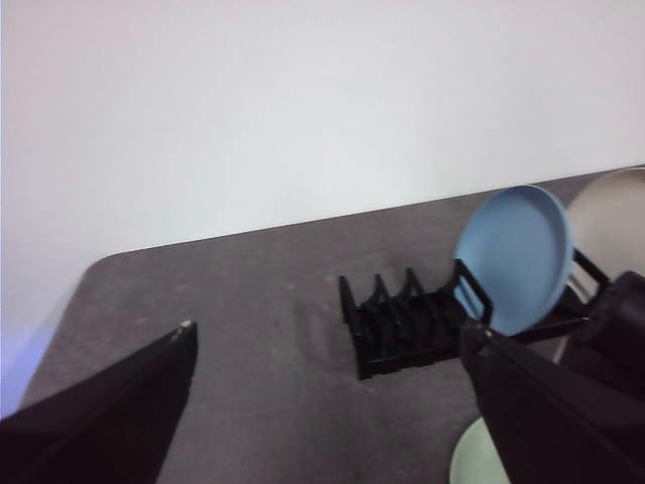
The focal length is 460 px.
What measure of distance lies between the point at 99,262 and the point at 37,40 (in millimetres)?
389

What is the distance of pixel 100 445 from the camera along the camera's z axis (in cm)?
8.5

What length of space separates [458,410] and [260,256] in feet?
1.446

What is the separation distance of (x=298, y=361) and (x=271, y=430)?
103mm

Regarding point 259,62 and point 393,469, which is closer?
point 393,469

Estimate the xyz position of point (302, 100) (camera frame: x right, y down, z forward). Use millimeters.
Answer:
(-47, -245, 788)

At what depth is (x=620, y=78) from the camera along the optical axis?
0.853 meters

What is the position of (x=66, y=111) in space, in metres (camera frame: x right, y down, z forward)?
(-0.424, -0.211, 0.739)

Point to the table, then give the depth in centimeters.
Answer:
[253, 334], 66.5 centimeters

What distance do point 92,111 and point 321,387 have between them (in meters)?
0.570

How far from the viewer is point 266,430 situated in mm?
533

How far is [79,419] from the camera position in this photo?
0.262ft

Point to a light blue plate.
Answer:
(516, 258)

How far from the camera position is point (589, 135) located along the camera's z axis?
914mm

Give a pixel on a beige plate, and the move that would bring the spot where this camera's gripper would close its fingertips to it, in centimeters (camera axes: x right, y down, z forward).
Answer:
(610, 217), offset (39.0, -6.2, 50.8)

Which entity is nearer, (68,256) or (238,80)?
(238,80)

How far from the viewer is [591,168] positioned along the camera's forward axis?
962 millimetres

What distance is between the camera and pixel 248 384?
0.591 meters

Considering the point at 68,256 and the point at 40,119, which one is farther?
the point at 68,256

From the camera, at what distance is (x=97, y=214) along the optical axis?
83.8 centimetres
